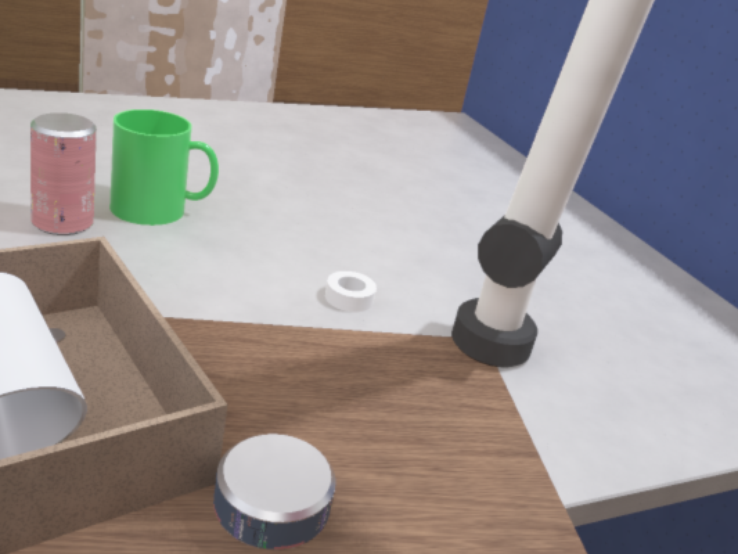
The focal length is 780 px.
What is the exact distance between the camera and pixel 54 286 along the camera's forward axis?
716mm

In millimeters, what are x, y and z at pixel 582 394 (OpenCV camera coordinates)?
(213, 116, 782)

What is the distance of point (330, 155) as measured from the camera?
48.38 inches

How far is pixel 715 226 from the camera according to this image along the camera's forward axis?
1.041 m

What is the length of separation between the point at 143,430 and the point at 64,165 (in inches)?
16.06

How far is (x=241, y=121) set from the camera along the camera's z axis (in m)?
1.293

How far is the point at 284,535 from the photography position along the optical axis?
1.764ft

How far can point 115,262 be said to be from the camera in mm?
692

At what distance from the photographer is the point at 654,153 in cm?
112.9

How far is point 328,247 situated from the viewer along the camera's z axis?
0.956 meters

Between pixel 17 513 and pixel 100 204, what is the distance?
0.518 metres

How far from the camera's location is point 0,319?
1.642ft

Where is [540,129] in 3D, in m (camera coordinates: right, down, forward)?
(0.157, -0.135, 0.705)

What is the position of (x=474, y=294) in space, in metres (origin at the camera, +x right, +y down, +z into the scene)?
(0.124, 0.020, 0.920)
